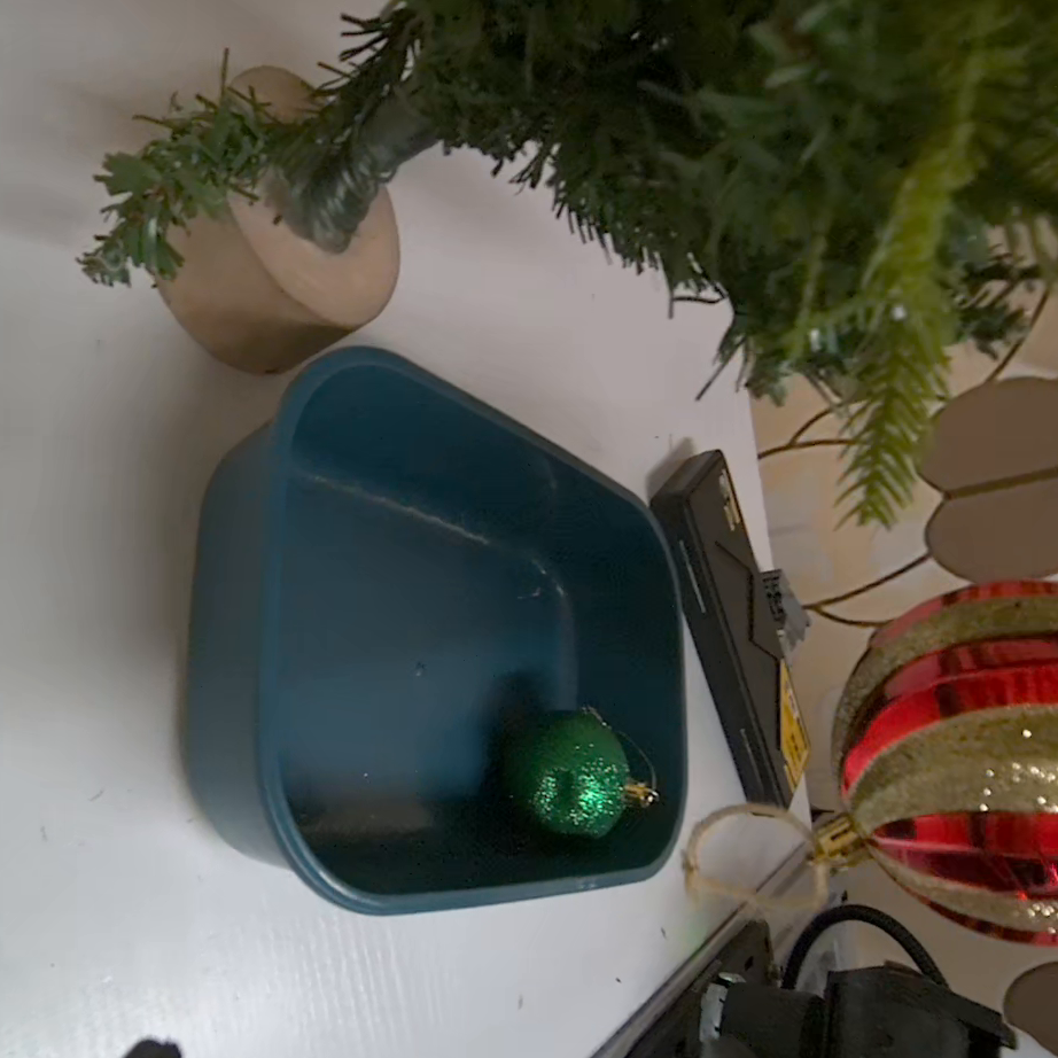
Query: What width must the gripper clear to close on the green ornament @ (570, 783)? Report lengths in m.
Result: 0.052
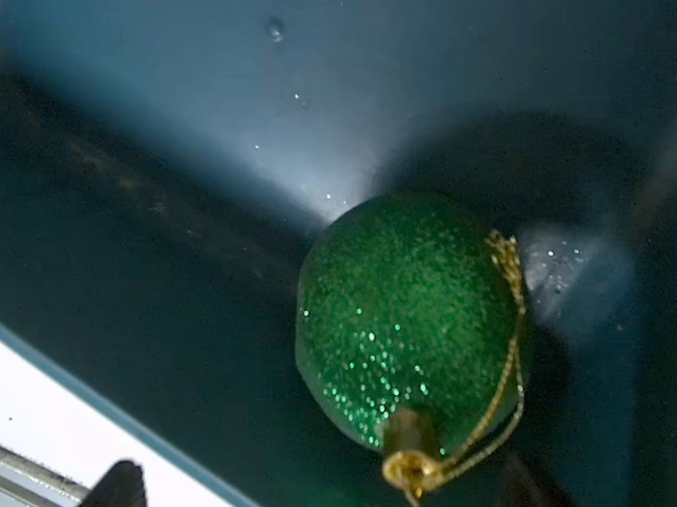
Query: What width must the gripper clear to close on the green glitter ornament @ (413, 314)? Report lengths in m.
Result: 0.060
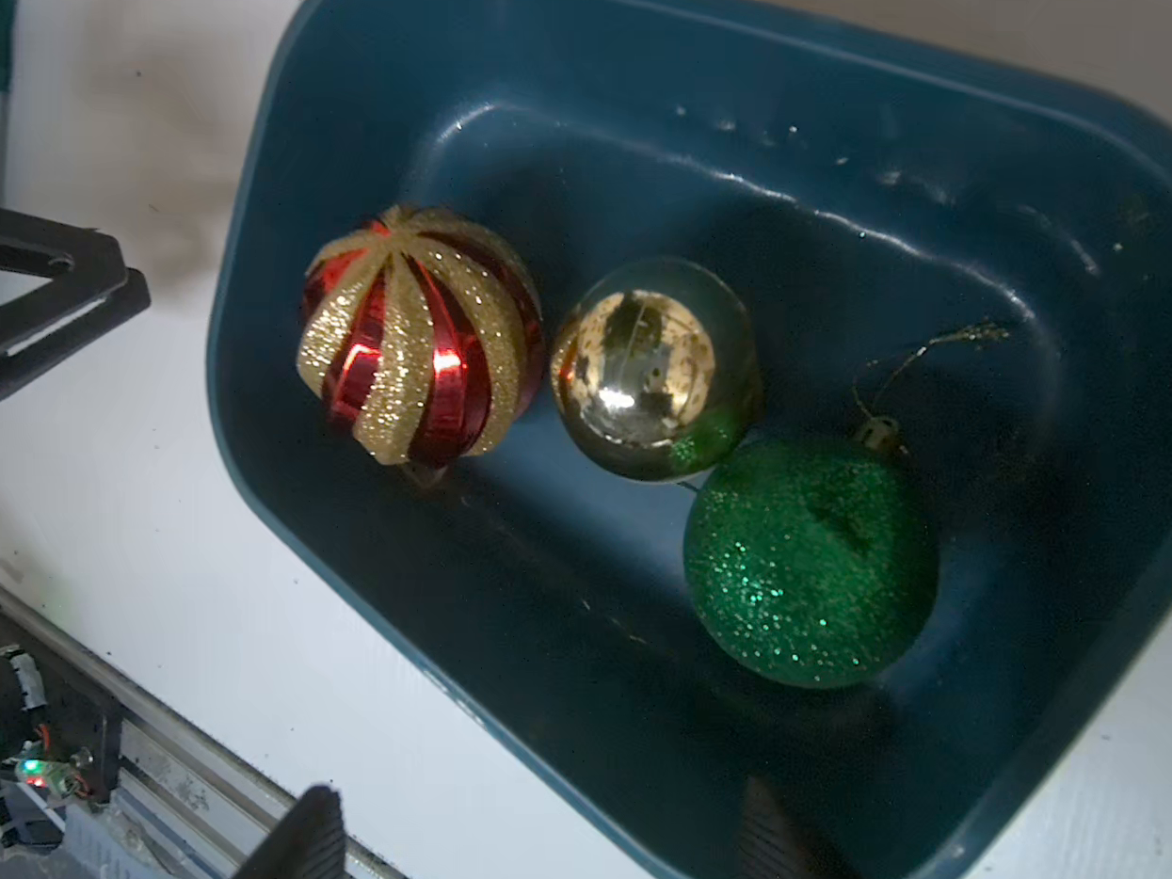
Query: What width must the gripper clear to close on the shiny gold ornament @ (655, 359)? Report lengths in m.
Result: 0.051
